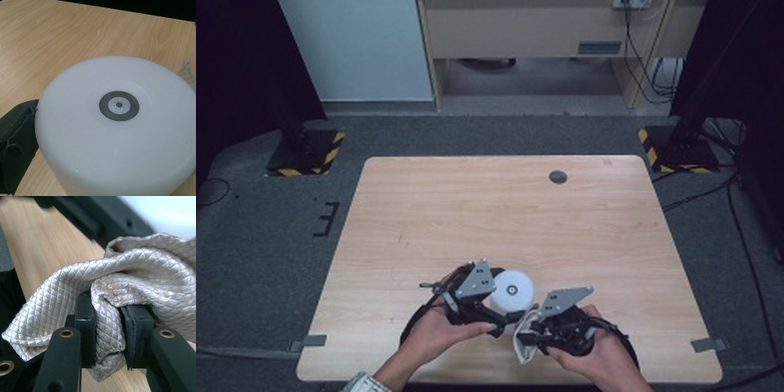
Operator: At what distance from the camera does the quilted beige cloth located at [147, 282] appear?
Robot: about 8.1 centimeters
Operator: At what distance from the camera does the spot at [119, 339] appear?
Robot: about 7.7 centimeters
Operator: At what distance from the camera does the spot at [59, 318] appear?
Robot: about 9.0 centimeters
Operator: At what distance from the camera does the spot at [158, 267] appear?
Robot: about 7.4 centimeters
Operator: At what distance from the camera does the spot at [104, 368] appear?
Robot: about 8.3 centimeters
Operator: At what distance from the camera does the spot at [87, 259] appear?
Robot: about 21.6 centimeters
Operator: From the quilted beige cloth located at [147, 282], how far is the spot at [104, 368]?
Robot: about 4.5 centimeters
